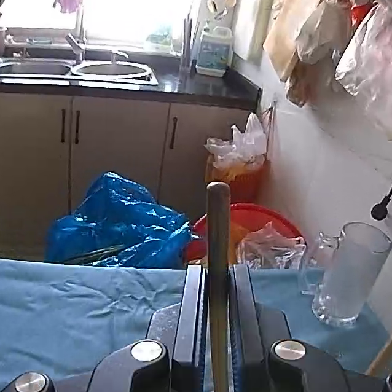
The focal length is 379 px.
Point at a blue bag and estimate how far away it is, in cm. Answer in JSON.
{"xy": [117, 224], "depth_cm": 89.0}
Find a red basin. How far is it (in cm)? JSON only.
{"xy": [252, 218], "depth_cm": 104.1}
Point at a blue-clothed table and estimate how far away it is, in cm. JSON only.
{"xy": [6, 322], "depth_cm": 42.2}
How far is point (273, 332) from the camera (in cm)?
9.0
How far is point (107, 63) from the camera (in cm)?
161.4
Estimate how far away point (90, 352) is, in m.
0.421
